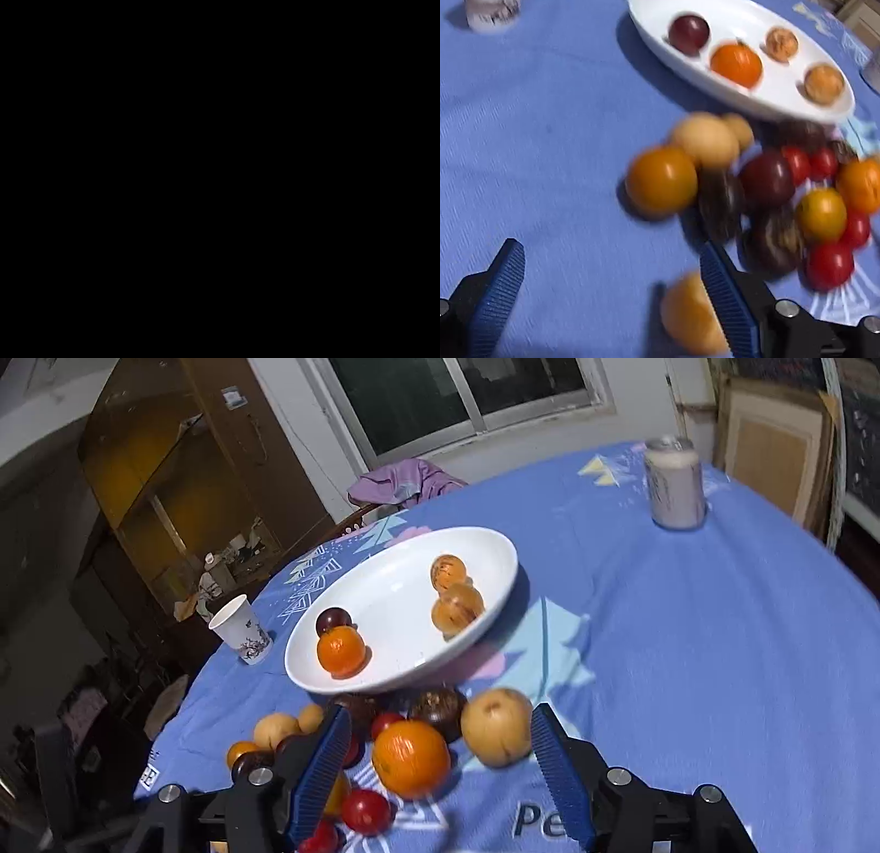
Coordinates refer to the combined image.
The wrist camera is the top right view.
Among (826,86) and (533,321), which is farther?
(826,86)

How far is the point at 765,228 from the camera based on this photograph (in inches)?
6.77

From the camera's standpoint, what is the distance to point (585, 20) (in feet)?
0.960

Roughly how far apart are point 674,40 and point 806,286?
22.0cm

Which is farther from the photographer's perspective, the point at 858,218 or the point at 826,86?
the point at 826,86

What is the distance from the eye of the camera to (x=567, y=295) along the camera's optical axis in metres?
0.139

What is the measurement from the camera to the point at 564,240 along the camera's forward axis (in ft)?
0.510

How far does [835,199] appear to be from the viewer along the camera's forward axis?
185mm

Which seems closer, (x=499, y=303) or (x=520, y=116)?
(x=499, y=303)

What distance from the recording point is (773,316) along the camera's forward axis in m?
0.077

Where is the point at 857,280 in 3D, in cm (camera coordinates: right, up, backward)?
(14.7, -7.4, -19.5)

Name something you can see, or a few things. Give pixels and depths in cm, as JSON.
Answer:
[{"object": "tan fruit", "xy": [690, 322], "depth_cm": 12.7}]

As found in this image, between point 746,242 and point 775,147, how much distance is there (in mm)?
87

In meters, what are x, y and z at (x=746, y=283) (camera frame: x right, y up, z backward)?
(0.027, -0.032, -0.092)

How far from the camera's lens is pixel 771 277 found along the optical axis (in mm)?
177

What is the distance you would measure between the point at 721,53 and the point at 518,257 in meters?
0.211

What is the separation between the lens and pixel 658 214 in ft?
0.555

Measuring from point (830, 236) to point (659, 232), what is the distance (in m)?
0.109
